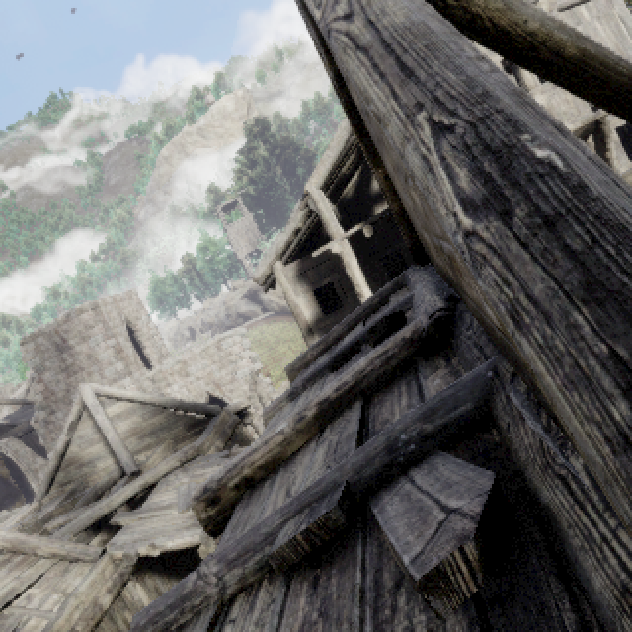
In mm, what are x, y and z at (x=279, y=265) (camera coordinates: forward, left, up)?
(20671, 1167, 1639)

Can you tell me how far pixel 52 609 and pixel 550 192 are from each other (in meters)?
14.0

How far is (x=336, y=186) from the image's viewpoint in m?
21.7

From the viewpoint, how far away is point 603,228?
52.4 inches

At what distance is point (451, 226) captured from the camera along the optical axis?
70.2 inches

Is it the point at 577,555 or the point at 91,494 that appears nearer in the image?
the point at 577,555

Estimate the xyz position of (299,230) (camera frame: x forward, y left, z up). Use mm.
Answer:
(20442, 516, 2764)

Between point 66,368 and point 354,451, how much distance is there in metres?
31.2

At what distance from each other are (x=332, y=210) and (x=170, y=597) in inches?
629

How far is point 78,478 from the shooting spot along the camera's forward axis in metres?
24.6

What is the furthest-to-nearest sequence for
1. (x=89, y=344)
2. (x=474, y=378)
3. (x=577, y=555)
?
(x=89, y=344), (x=474, y=378), (x=577, y=555)

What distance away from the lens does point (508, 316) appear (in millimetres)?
1478

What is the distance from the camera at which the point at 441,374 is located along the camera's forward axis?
399cm

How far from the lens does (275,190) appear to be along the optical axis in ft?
246

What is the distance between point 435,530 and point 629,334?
2.98 feet

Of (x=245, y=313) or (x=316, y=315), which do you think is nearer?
(x=316, y=315)

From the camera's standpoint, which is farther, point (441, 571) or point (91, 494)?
point (91, 494)

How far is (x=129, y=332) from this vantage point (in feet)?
122

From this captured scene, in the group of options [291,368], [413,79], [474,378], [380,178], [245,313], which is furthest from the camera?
[245,313]

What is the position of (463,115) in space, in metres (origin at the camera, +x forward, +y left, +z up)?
(1.87, -0.43, 0.59)

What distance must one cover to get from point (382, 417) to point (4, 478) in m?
40.9

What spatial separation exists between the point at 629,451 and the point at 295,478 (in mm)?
3207

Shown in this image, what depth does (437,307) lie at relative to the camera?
4.61 m
